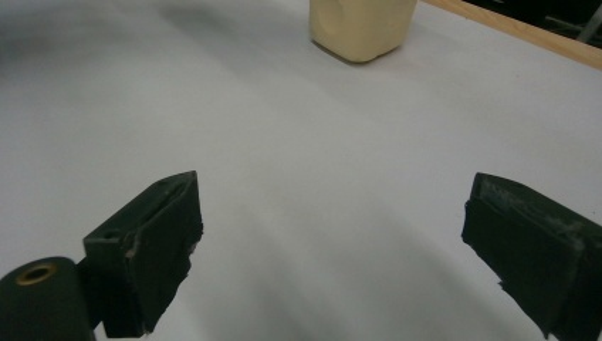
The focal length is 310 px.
Work out whether the point at 229,74 or the point at 313,158 is the more distant one.
point at 229,74
Calculate the distance from the point at 205,130 to the point at 60,192. Measure in mm. A rough figure will do. Digits only.
103
Find the distance between the point at 435,222 and the camera. Measure in mm. A rough figure will do. Digits only.
188
What's the depth of the point at 205,130 in this frame? Measure in mm. A rough figure will do. Digits only.
241
The point at 229,74 is how far from the point at 313,158? Measure in mm. A rough figure will do. Digits only.
130
Work out how far the point at 60,192 is from the camera's viewpoint. Measure in mm. A rough figure will do. Digits only.
202
Give me the range from the camera to the point at 477,115. Measure in mm. A rough figure will do. Digits only.
253
